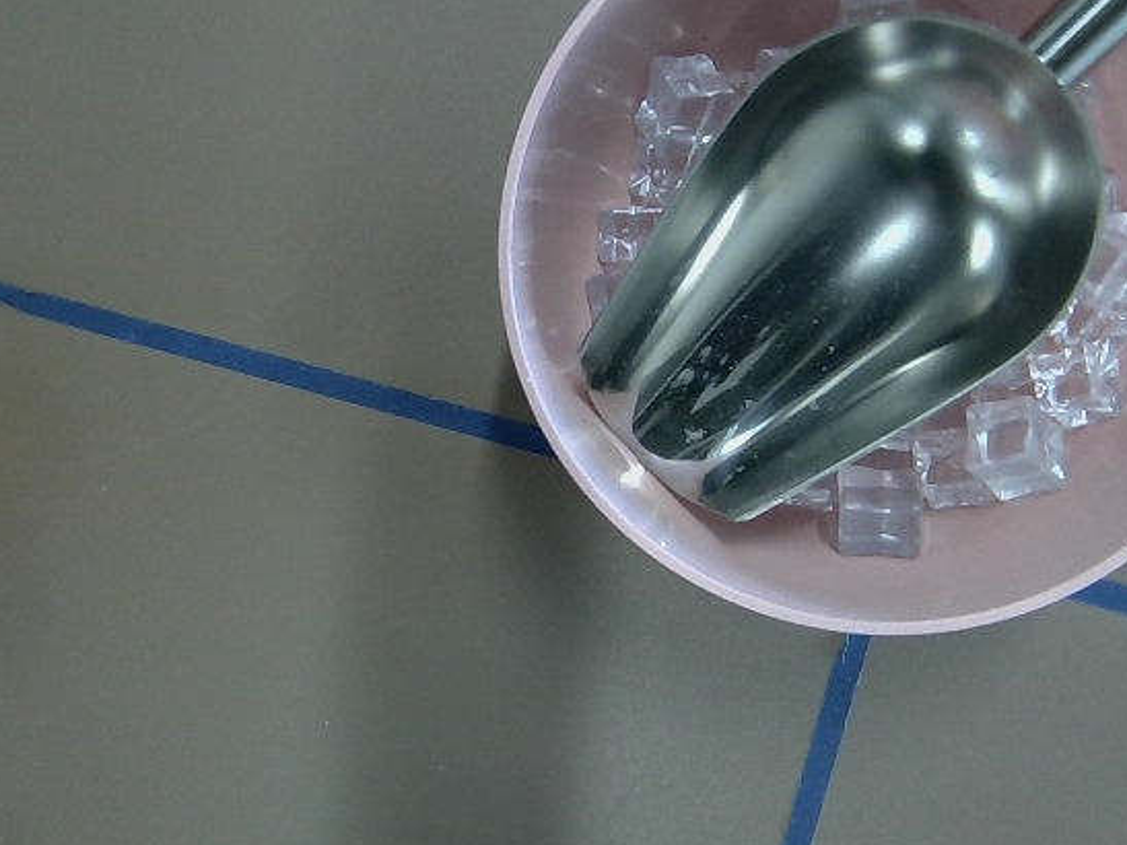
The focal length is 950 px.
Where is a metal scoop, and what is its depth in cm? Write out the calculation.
Location: (882, 227)
Opposite edges: (829, 38), (1027, 346)
Size in pixels = √((1027 − 829)² + (346 − 38)²) = 366 px
Physical size ≈ 9.4 cm
Distance = focal length × physical size ÷ size in pixels = 950 × 9.4 ÷ 366 = 24.4 cm
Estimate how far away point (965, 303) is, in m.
0.247
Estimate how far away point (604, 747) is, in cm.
35.0
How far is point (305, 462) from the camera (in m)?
0.359
